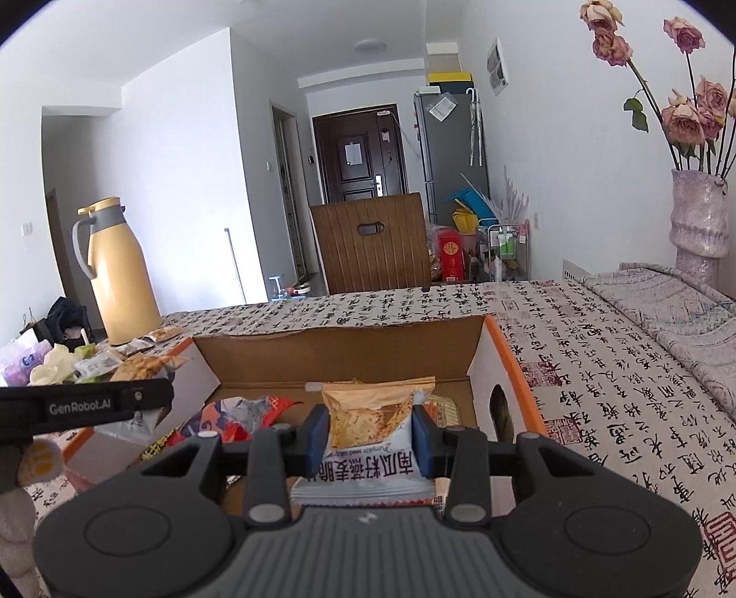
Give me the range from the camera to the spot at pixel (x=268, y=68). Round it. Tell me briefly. Looks like 2.7 metres.
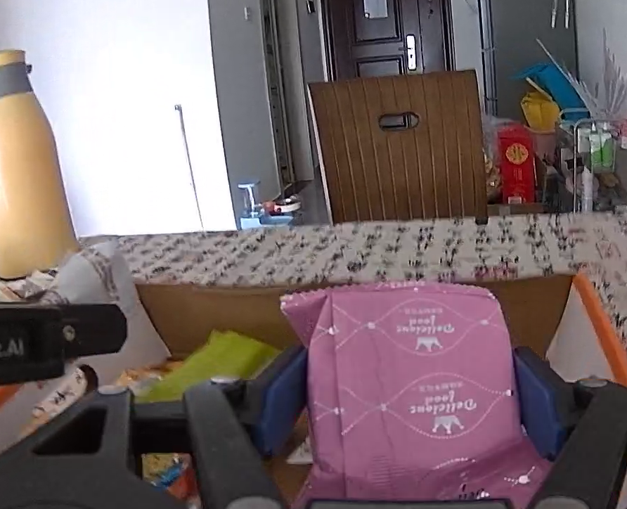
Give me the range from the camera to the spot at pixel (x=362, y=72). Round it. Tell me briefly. Looks like 4.6 metres.
